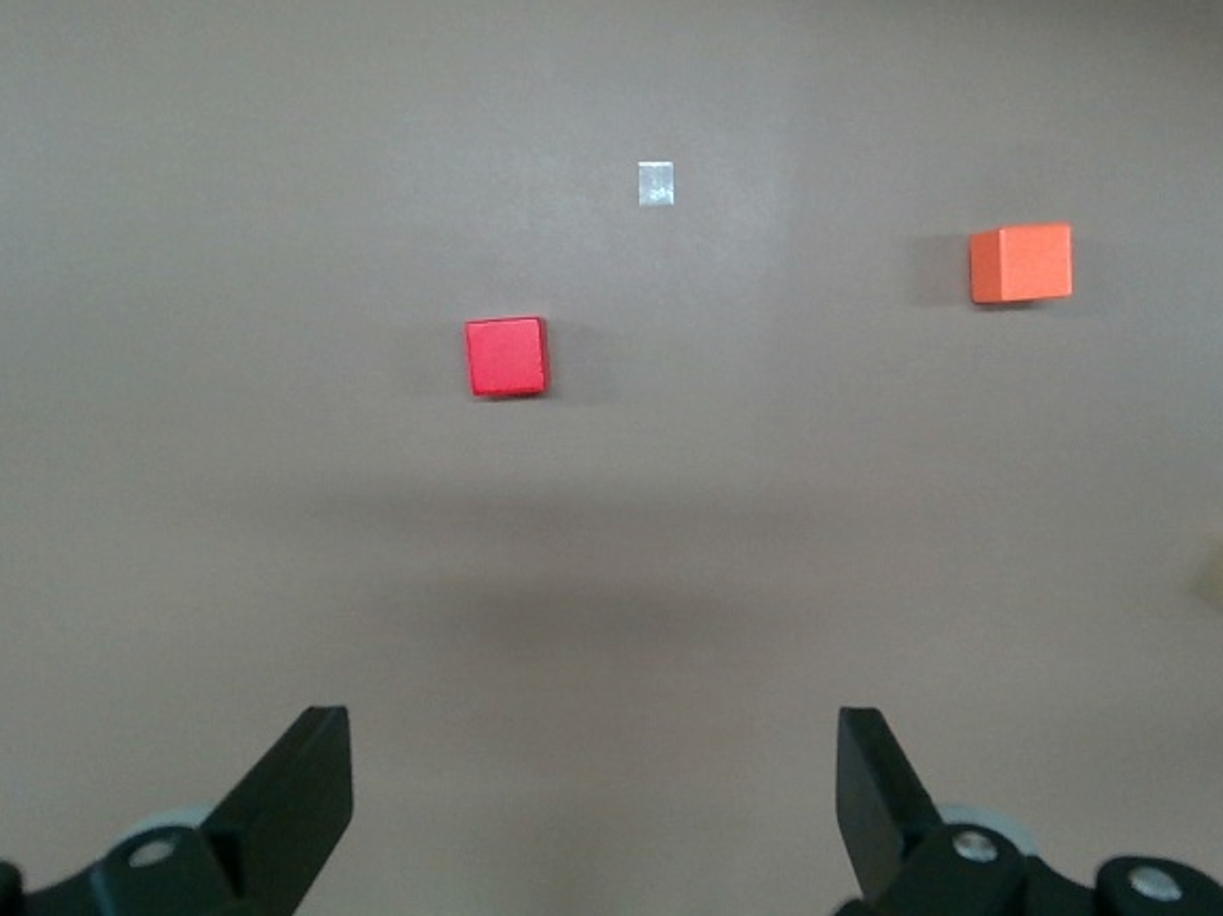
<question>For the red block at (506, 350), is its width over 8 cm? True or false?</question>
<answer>False.</answer>
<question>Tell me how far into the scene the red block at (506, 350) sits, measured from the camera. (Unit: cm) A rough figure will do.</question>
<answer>The red block at (506, 350) has a depth from the camera of 54 cm.</answer>
